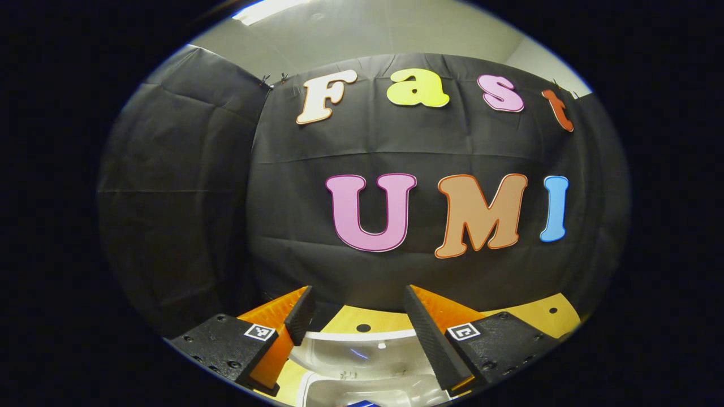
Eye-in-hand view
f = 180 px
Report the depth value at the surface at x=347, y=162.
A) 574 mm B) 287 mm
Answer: A
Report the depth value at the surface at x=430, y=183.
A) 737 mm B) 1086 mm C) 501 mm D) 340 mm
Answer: C
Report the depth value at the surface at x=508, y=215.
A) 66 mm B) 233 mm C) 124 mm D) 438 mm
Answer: D
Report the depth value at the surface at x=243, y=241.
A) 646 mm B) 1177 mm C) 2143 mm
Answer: A
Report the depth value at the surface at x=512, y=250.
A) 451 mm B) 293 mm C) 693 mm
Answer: A
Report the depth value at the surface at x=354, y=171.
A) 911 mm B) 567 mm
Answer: B
